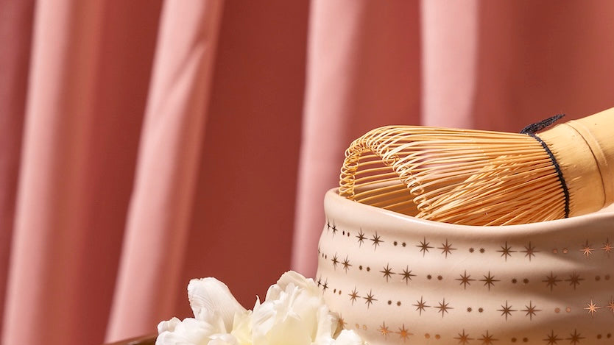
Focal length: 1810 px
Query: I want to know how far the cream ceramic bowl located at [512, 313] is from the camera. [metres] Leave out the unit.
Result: 0.562
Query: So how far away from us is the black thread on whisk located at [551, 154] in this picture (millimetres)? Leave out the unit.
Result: 600
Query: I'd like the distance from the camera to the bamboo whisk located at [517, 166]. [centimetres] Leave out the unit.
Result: 59.7
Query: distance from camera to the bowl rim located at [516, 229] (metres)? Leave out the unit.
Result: 0.561
